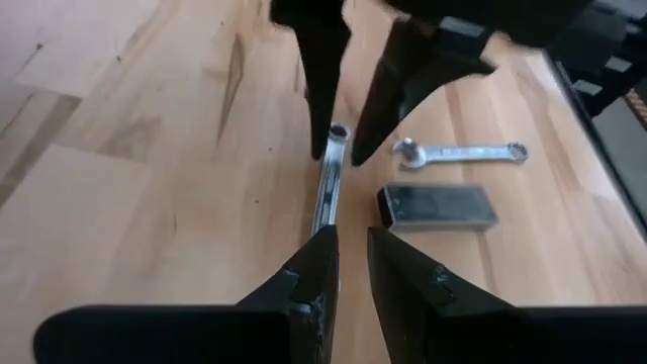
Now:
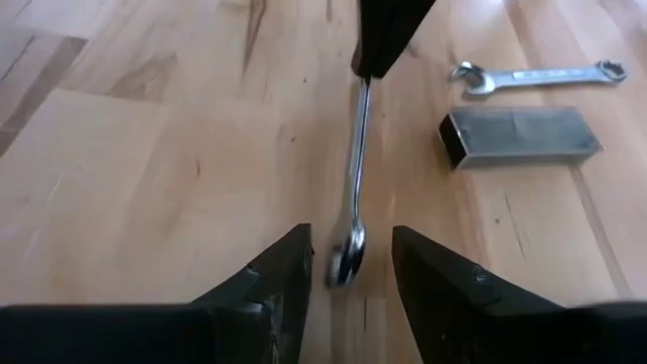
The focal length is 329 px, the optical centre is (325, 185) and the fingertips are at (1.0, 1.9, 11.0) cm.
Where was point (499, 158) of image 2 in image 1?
[420, 226]
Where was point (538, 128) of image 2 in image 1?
[453, 202]
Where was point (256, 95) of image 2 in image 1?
[228, 160]
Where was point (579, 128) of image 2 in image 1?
[484, 203]
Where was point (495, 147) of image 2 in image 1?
[417, 217]
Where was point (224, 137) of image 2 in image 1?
[199, 197]
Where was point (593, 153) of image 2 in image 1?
[493, 224]
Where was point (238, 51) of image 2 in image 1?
[215, 117]
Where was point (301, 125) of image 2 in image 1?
[264, 190]
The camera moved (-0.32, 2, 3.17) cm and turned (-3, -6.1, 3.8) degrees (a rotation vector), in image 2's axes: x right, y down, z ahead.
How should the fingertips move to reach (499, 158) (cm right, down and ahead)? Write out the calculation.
Match in image 1: (420, 226)
Lens distortion: small
With the camera's turn undone = (420, 226) rotated by (3, 6.1, -3.8) degrees = (461, 202)
Disparity in y = 202 - 158 = 44 px
Pixels from centre = 202 - 185 = 17 px
Depth = (focal length * move down - pixels from centre * move ahead) / disparity = (329 * 2 - 17 * 3.17) / 44 = (658 - 53.89) / 44 = 604.11 / 44 = 13.7 cm
Right of the camera = (x - centre x) * depth / focal length = (499 - 325) * 13.7 / 329 = 7.2 cm
Down from the camera = (y - centre y) * depth / focal length = (158 - 185) * 13.7 / 329 = -1.1 cm
Offset = (right, down, depth) - fingertips = (7.2, -1.1, 13.7) - (1.0, 1.9, 11.0) = (6.2, -3.0, 2.7) cm
Would the fingertips close on that exact spot? no
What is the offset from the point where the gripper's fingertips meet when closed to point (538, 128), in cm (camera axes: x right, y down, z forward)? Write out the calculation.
Match in image 1: (453, 202)
Lens distortion: small
With the camera's turn undone = (453, 202) rotated by (3, 6.1, -3.8) degrees = (495, 175)
Disparity in y = 175 - 128 = 47 px
Pixels from centre = 175 - 185 = -10 px
Depth = (focal length * move down - pixels from centre * move ahead) / disparity = (329 * 2 - (-10) * 3.17) / 47 = (658 - (-31.7)) / 47 = 689.7 / 47 = 14.7 cm
Right of the camera = (x - centre x) * depth / focal length = (538 - 325) * 14.7 / 329 = 9.5 cm
Down from the camera = (y - centre y) * depth / focal length = (128 - 185) * 14.7 / 329 = -2.5 cm
Offset = (right, down, depth) - fingertips = (9.5, -2.5, 14.7) - (1.0, 1.9, 11.0) = (8.5, -4.4, 3.7) cm
Would the fingertips close on that exact spot? no
